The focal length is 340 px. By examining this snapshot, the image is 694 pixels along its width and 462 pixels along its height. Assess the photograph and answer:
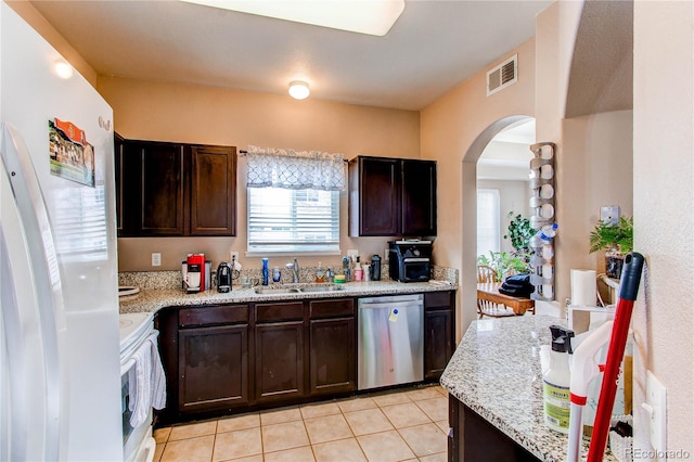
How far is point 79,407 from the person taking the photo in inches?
37.2

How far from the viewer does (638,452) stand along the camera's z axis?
682mm

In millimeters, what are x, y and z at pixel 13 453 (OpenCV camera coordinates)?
(-671, 449, 683)

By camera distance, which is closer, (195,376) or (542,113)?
(542,113)

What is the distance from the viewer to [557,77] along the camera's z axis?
1972mm

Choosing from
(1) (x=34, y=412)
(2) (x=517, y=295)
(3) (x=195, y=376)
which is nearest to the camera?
(1) (x=34, y=412)

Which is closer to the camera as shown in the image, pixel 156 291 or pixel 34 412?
pixel 34 412

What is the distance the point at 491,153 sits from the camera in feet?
18.2

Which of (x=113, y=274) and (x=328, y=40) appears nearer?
(x=113, y=274)

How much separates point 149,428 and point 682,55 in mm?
2909

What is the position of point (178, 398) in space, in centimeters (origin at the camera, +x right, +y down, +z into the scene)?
(-126, 125, 254)

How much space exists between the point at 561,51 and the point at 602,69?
11.1 inches

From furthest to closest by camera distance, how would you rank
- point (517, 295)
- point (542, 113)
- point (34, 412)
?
point (517, 295) → point (542, 113) → point (34, 412)

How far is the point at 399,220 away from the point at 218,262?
1.80 meters

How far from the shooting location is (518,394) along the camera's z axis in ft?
3.64

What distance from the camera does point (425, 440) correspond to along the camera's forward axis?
233 cm

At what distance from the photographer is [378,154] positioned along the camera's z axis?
3.70m

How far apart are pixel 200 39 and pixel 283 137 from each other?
1.15 meters

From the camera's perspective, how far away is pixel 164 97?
308 centimetres

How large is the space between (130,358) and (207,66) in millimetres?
2267

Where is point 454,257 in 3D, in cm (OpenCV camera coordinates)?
(105, 26, 330)

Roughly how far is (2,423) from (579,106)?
2527 mm

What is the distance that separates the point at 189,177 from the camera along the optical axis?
286 cm
